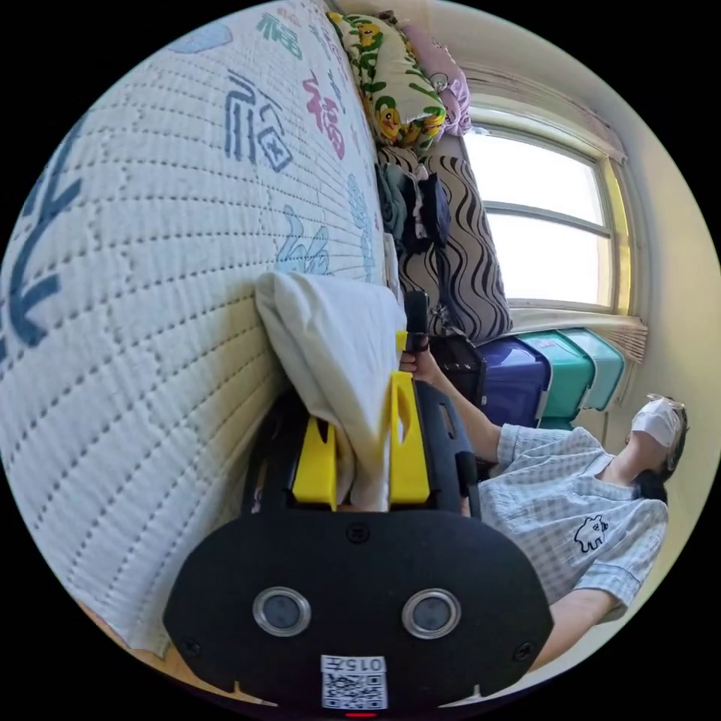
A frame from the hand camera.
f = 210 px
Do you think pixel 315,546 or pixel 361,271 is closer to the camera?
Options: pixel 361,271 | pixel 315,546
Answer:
pixel 315,546
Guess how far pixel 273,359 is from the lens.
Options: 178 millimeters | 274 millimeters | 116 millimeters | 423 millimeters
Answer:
116 millimeters
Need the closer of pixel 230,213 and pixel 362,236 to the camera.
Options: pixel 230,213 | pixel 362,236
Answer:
pixel 230,213
